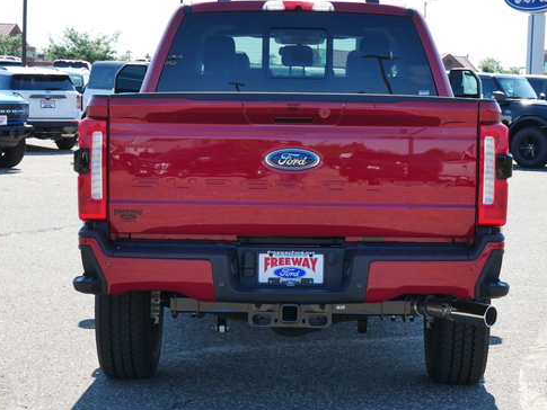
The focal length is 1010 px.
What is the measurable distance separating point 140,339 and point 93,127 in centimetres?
117

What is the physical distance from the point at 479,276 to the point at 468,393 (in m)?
0.89

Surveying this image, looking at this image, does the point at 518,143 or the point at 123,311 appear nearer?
the point at 123,311

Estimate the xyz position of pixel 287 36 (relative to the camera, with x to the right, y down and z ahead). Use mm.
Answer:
(78, -968, 5805)

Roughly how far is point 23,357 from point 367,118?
2561 millimetres

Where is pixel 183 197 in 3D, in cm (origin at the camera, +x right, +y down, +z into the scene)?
(-40, -3, 454)

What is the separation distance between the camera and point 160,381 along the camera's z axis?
533 cm

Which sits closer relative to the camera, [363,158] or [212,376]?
[363,158]

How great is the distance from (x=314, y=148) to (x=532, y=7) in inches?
2206

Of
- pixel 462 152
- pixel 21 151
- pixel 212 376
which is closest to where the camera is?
pixel 462 152

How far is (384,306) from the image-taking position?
4662 mm

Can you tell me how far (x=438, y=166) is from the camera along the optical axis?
14.7 ft

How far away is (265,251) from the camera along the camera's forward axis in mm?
4586

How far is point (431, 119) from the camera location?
4.47 m

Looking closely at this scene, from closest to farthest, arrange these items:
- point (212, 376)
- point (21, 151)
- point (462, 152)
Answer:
1. point (462, 152)
2. point (212, 376)
3. point (21, 151)

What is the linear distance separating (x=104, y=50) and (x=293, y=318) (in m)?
70.4

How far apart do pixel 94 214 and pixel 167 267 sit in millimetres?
414

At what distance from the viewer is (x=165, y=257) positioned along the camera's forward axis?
453 centimetres

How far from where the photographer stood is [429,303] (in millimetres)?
4646

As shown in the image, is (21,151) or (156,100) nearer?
(156,100)

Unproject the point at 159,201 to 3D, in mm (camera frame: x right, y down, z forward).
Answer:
(-512, -18, 4551)

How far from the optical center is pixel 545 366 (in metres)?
5.69

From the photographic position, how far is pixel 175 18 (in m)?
5.83
